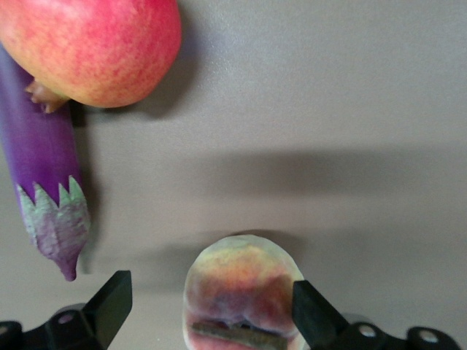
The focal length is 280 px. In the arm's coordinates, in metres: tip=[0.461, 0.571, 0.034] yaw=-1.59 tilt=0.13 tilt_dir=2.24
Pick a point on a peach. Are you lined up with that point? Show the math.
Peach: pixel (238, 284)
Spot straight below the gripper: (216, 278)
Error right in the picture ≈ 0.014 m
Error up in the picture ≈ 0.004 m
Picture right, in the arm's axes = (cos(yaw), sin(yaw)) = (cos(-1.59), sin(-1.59)) = (-0.019, -1.000)
Picture up, in the arm's axes = (-sin(yaw), cos(yaw)) = (1.000, -0.019)
Move = error right · picture right + error up · picture up = 0.014 · (-0.019, -1.000) + 0.004 · (1.000, -0.019) = (0.004, -0.014) m
Target = tip + move = (0.461, 0.571) + (0.004, -0.014) = (0.465, 0.557) m
Length of the move = √(0.004² + (-0.014)²) = 0.015 m
Lined up (within 0.02 m)? 0.015 < 0.02, so yes
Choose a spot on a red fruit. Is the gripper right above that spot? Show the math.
Red fruit: pixel (103, 52)
Spot straight below the gripper: (216, 278)
Error right in the picture ≈ -0.039 m
Error up in the picture ≈ 0.119 m
Picture right, in the arm's axes = (cos(yaw), sin(yaw)) = (cos(-1.59), sin(-1.59)) = (-0.019, -1.000)
Picture up, in the arm's axes = (-sin(yaw), cos(yaw)) = (1.000, -0.019)
Move = error right · picture right + error up · picture up = -0.039 · (-0.019, -1.000) + 0.119 · (1.000, -0.019) = (0.120, 0.037) m
Target = tip + move = (0.461, 0.571) + (0.120, 0.037) = (0.581, 0.608) m
Length of the move = √(0.120² + 0.037²) = 0.126 m
Lined up (within 0.02 m)? 0.126 ≥ 0.02, so no
